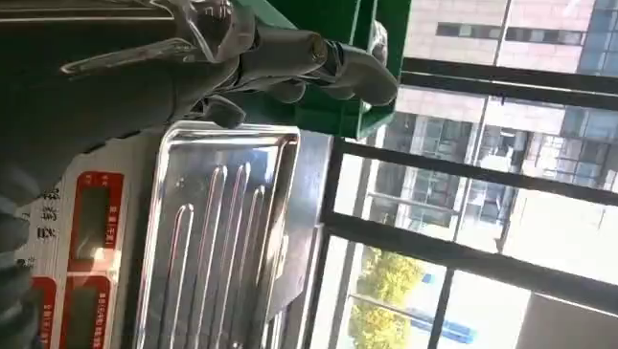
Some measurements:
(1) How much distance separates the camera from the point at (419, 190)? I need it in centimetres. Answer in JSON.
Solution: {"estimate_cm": 284.6}
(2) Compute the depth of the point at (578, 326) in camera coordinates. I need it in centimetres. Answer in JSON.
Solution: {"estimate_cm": 215.4}
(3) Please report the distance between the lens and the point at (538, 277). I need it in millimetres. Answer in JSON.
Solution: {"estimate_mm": 2408}
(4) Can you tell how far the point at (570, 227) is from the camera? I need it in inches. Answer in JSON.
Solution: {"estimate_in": 95.7}
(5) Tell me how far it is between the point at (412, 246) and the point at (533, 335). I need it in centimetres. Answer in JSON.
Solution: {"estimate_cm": 83.0}
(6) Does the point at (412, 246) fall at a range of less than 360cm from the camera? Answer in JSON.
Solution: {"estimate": true}
